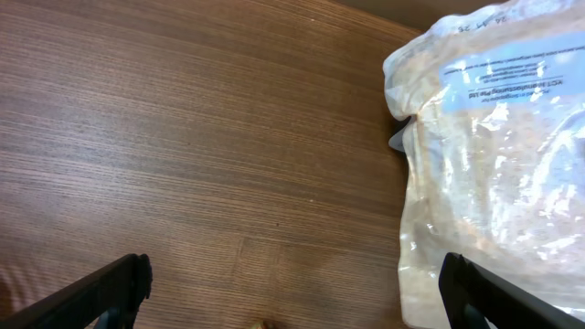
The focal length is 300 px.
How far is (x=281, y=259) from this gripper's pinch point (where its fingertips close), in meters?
0.20

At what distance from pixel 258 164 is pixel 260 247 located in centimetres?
8.1

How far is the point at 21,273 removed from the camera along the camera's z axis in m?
0.25

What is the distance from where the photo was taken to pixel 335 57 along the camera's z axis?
33.5 centimetres

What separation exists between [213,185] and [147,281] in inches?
7.48

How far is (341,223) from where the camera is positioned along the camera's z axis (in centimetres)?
30.5

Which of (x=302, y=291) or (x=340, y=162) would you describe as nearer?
(x=302, y=291)

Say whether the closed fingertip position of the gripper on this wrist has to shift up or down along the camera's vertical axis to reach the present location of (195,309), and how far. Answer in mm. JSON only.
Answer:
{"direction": "down", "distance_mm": 97}

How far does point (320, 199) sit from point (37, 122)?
10.78 inches

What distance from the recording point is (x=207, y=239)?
0.28 metres

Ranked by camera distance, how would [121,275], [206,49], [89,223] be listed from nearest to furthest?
[121,275] < [89,223] < [206,49]

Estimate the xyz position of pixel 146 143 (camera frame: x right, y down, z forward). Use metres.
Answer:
(-0.140, -0.021, 0.282)

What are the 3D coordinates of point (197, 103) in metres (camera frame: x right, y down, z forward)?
(-0.096, -0.062, 0.298)

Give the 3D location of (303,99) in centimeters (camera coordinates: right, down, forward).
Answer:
(1.1, -7.1, 32.0)

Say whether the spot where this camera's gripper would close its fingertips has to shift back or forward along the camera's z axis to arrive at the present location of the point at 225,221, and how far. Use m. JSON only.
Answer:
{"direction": "forward", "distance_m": 0.189}

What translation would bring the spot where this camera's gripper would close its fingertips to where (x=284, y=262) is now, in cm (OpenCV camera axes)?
(-0.7, 6.1, 19.3)

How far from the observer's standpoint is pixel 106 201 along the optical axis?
0.878ft

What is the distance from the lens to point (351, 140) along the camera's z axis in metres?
0.32

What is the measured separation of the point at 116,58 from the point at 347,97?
0.24m

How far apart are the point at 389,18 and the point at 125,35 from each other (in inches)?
11.65

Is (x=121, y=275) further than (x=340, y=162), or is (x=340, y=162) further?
(x=340, y=162)

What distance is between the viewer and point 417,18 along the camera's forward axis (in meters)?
0.36

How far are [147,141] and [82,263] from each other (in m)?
0.12

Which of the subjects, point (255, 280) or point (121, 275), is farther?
point (255, 280)

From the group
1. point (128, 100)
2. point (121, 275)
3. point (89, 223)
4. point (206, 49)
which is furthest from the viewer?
point (206, 49)

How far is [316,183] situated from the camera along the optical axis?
0.31 metres

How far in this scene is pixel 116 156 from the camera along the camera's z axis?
0.903ft
